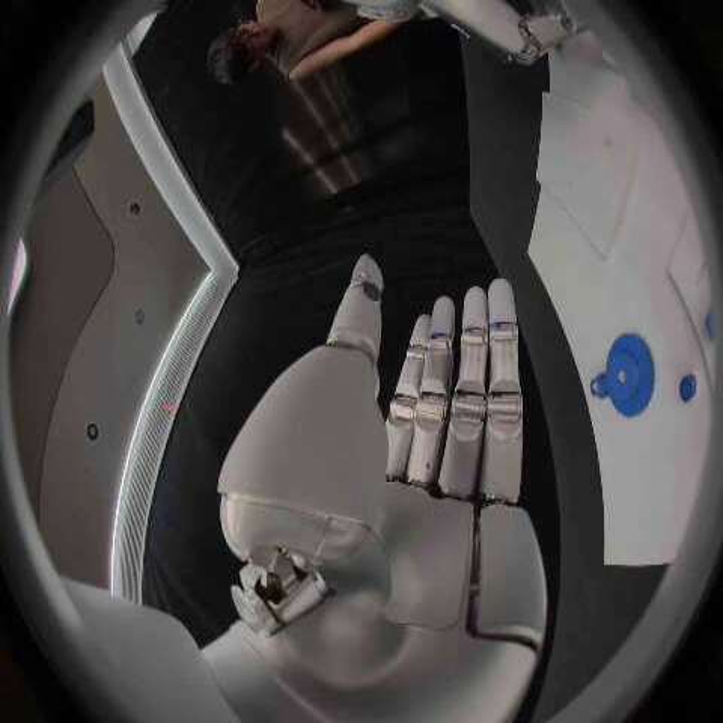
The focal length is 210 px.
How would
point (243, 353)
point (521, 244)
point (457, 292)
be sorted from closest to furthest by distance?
point (521, 244), point (457, 292), point (243, 353)

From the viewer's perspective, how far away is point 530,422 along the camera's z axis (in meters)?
0.508

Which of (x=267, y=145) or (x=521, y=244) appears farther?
(x=267, y=145)

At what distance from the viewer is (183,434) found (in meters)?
1.077

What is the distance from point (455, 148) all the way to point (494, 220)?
74.3 cm

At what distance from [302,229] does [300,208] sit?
0.131 meters

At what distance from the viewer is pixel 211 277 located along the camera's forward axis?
1.321 m

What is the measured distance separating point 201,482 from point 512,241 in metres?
1.540

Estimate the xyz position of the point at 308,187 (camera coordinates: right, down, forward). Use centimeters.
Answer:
(-34.0, -84.5, 104.7)

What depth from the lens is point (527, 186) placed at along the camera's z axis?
232 millimetres

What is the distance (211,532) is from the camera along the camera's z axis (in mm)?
761

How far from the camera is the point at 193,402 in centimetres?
114.6

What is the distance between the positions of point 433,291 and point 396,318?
183 millimetres

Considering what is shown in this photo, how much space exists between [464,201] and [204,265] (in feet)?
5.987

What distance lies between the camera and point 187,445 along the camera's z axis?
3.360 ft

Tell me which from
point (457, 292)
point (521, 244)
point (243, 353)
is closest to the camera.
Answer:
point (521, 244)

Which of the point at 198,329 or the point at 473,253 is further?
the point at 198,329

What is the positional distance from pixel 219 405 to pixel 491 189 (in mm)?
1428

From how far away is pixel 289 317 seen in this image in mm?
1071

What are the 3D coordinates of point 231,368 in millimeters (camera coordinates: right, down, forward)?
(-814, 25, 1110)

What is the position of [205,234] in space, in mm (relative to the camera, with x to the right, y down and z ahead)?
(-1216, -790, 1186)

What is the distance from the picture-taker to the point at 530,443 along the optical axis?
0.497 metres
